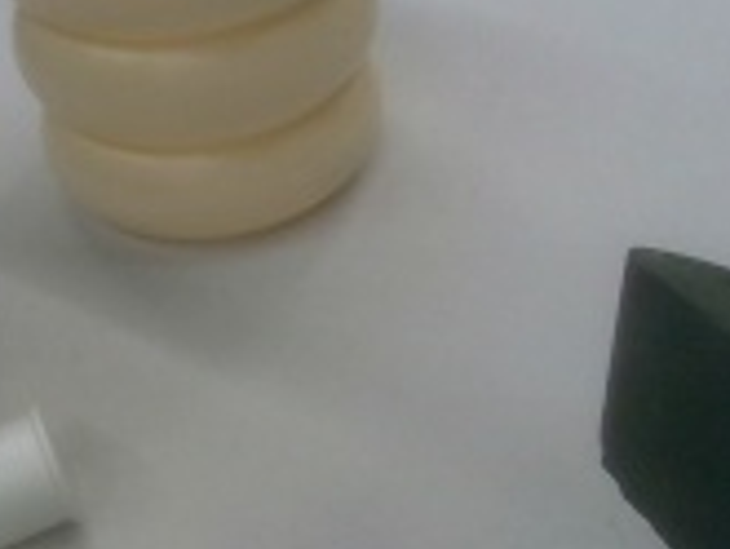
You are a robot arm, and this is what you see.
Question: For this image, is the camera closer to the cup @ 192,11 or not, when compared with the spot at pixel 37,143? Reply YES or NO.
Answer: YES.

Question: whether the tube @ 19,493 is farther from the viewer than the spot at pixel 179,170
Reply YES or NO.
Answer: NO.

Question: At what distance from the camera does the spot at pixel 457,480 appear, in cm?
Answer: 22.0

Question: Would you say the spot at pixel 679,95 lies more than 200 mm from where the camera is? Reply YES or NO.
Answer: YES.

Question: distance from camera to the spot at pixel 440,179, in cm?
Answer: 29.5

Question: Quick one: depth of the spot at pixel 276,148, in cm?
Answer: 25.7

